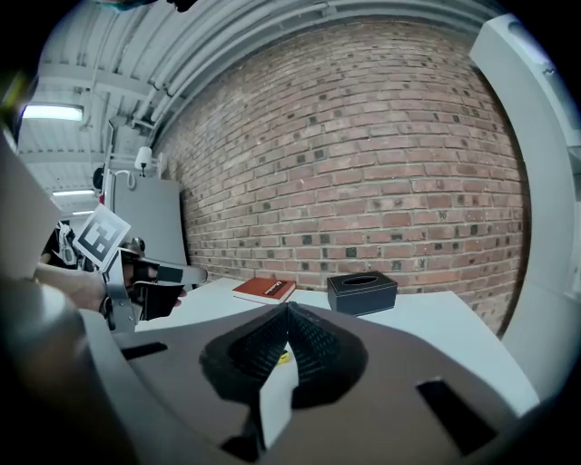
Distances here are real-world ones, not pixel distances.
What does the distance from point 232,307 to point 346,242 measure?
0.511 metres

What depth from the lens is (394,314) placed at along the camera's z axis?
320 millimetres

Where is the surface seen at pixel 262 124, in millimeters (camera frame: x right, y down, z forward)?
(-141, -562, 597)

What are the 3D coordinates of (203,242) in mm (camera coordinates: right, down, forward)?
(-618, 70, 890)

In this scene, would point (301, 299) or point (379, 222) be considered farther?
point (301, 299)

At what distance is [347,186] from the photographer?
0.481 meters

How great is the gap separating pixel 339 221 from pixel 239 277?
0.637m

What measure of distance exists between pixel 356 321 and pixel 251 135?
2.750 feet

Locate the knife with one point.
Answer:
(283,356)

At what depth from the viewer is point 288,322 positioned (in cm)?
10.0

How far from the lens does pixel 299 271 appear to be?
1.972ft

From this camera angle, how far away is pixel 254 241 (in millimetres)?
686

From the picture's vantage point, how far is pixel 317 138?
1.646 ft

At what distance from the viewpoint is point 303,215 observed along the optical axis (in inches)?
22.26

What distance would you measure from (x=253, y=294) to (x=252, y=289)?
5.3 cm

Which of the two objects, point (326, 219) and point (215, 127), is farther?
point (215, 127)

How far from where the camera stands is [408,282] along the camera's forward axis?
412 millimetres

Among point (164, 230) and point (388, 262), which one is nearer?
point (388, 262)
